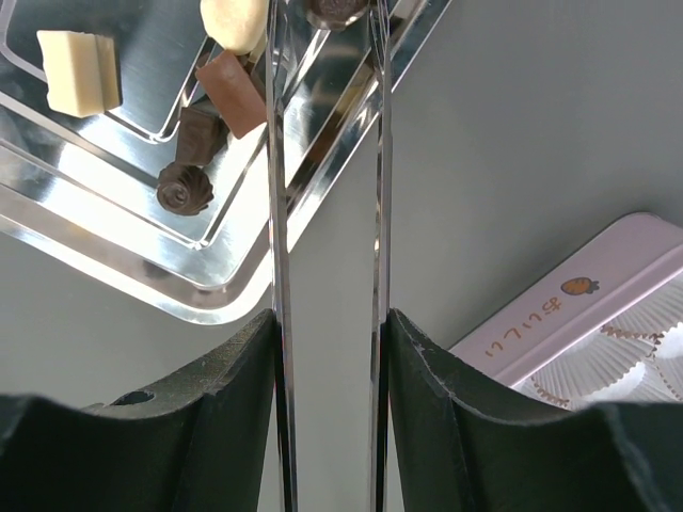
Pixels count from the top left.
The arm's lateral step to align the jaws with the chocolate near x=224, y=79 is 51 millimeters to the left.
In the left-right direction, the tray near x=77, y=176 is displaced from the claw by 141 millimeters to the left.
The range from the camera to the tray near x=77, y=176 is 227 millimeters.
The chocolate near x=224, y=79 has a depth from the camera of 194 millimeters.
